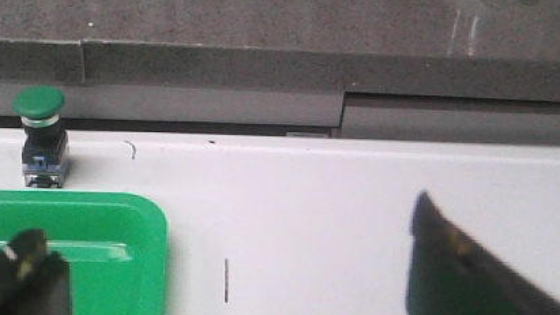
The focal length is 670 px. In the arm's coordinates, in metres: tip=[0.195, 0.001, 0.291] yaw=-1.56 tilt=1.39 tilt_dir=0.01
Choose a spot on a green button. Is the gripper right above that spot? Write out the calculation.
Green button: at (36, 101)
Spot straight below the gripper: below the image
Gap right in the image ≈ -0.146 m
Gap up in the image ≈ 0.349 m
Image right, in the arm's axes = (cos(yaw), sin(yaw)) = (cos(-1.56), sin(-1.56)) = (0.011, -1.000)
Image up, in the arm's axes = (-sin(yaw), cos(yaw)) = (1.000, 0.011)
Move = gap right × image right + gap up × image up = -0.146 × (0.011, -1.000) + 0.349 × (1.000, 0.011) = (0.347, 0.150) m
New position = tip + move = (0.195, 0.001) + (0.347, 0.150) = (0.542, 0.151) m
Distance to move = √(0.347² + 0.150²) = 0.378 m
Lined up (within 0.02 m)? 0.378 ≥ 0.02, so no
